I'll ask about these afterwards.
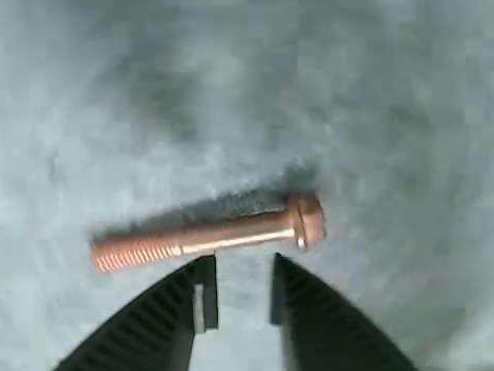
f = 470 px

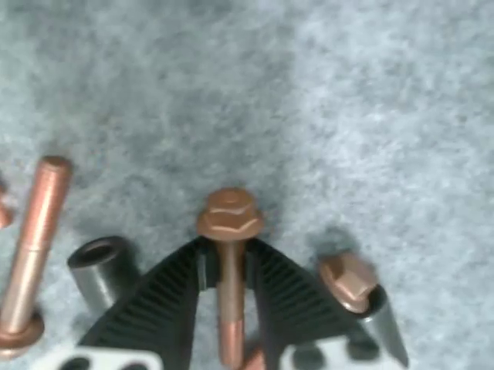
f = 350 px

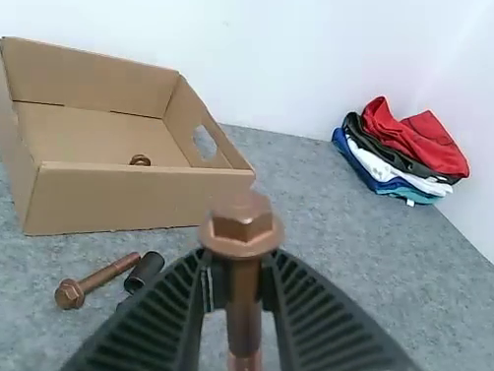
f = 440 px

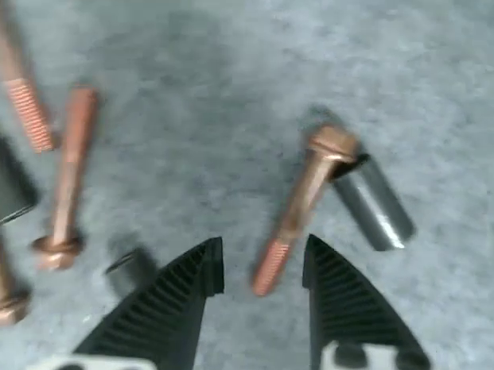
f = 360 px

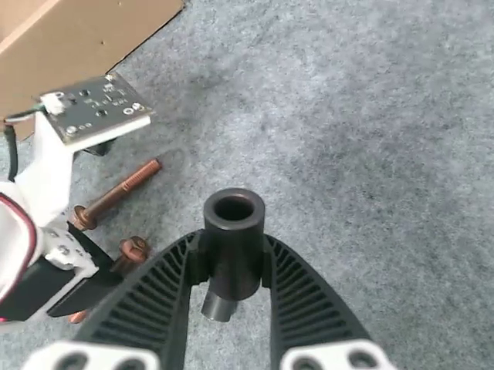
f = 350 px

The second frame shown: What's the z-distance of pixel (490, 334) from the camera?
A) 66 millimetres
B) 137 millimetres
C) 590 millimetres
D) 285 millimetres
B

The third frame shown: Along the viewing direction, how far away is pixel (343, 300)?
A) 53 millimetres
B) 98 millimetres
B

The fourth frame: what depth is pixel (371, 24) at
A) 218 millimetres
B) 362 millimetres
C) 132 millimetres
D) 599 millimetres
C

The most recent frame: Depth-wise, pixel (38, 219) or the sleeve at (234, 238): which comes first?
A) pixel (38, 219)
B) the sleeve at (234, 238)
B

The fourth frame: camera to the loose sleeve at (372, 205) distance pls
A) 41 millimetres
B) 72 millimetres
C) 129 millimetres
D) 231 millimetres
C

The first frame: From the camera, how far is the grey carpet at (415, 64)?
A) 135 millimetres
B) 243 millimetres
A

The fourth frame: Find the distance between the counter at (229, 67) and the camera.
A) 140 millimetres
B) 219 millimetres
A

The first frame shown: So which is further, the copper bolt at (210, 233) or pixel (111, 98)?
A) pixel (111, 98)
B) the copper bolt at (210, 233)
B

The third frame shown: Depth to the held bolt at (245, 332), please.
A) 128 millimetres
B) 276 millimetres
A

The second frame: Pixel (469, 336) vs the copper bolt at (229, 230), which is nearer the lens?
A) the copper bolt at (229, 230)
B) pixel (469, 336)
A

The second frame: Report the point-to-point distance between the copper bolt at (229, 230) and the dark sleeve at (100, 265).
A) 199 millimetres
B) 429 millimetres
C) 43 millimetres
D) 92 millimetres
C

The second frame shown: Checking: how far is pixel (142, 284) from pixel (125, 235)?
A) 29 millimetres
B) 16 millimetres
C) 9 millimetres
A

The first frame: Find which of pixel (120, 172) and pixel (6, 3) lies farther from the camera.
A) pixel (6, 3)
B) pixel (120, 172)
B

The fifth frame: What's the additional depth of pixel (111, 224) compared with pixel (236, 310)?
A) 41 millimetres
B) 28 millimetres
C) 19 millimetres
A

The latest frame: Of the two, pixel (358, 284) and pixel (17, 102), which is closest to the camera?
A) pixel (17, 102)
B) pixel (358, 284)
B

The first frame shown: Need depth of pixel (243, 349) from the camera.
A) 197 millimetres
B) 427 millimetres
A

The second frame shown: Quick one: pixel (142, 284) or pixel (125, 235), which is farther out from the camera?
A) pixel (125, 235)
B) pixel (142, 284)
A

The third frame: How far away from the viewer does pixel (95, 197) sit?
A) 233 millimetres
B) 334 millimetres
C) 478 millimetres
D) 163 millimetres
B

